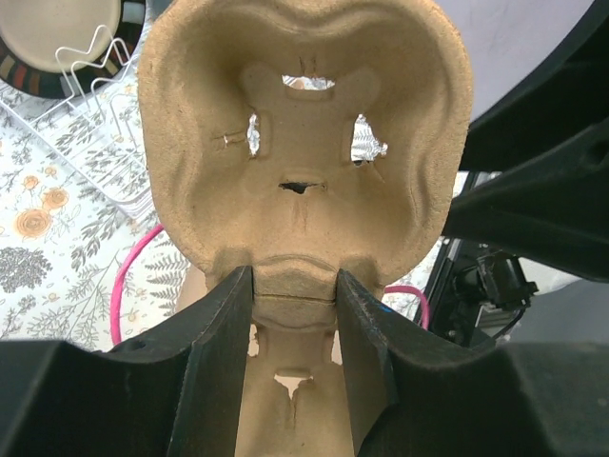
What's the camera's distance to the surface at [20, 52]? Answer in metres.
0.440 m.
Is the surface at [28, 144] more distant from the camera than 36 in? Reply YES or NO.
NO
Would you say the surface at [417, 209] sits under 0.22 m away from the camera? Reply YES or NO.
YES
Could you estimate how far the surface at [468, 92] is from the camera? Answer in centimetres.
Close to 11.2 cm.
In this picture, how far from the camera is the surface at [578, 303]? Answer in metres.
The depth is 0.673 m.
